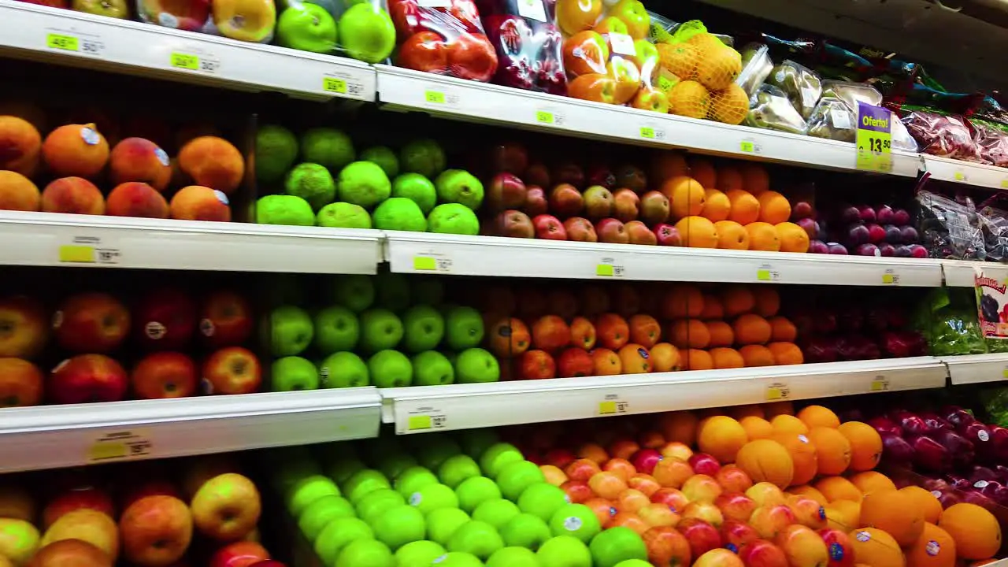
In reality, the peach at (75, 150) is 7 centimetres wide.
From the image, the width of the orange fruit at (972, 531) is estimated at 7 centimetres.
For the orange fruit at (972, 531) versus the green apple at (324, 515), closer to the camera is the green apple.
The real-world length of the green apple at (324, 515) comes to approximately 6 centimetres.
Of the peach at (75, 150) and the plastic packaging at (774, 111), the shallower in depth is the peach.
